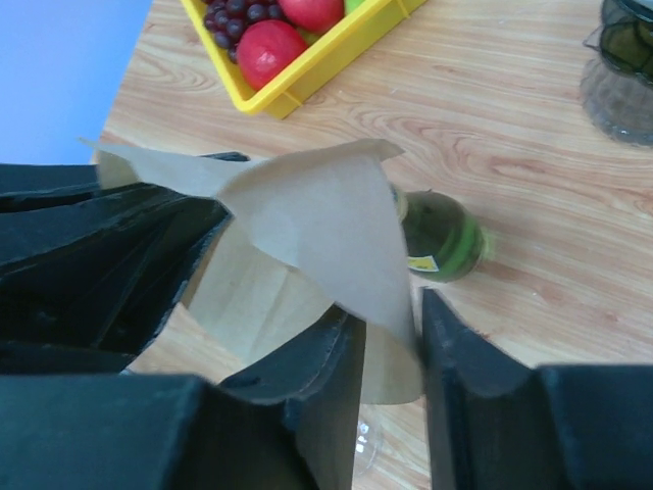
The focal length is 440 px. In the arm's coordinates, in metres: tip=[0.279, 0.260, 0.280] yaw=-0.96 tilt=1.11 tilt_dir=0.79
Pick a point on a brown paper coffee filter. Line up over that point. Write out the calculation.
Brown paper coffee filter: pixel (309, 252)
Going straight down, the gripper lands at: (376, 295)
Error right in the image: about -0.004 m
Error up in the image: about 0.009 m
Image right, in the arm's axes = (cos(yaw), sin(yaw)) = (cos(-0.96), sin(-0.96)) = (0.574, -0.819)
Image up, in the arm's axes = (-sin(yaw), cos(yaw)) = (0.819, 0.574)
Move = error right * image right + error up * image up = -0.004 * (0.574, -0.819) + 0.009 * (0.819, 0.574) = (0.005, 0.008) m
New position = tip + move = (0.279, 0.260) + (0.005, 0.008) = (0.284, 0.268) m
Length of the move = sqrt(0.005^2 + 0.008^2) = 0.009 m
Lined up before moving (within 0.02 m)? 0.009 < 0.02, so yes
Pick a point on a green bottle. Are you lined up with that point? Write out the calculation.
Green bottle: pixel (444, 235)
Going straight down, the gripper lands at: (376, 295)
Error right in the image: about -0.011 m (measured parallel to the ground, though from here the point appears right of the landing spot)
Error up in the image: about 0.052 m
Image right, in the arm's axes = (cos(yaw), sin(yaw)) = (cos(-0.96), sin(-0.96)) = (0.574, -0.819)
Image up, in the arm's axes = (-sin(yaw), cos(yaw)) = (0.819, 0.574)
Move = error right * image right + error up * image up = -0.011 * (0.574, -0.819) + 0.052 * (0.819, 0.574) = (0.036, 0.039) m
New position = tip + move = (0.279, 0.260) + (0.036, 0.039) = (0.315, 0.299) m
Length of the move = sqrt(0.036^2 + 0.039^2) = 0.053 m
Lined up (within 0.02 m)? 0.053 >= 0.02, so no
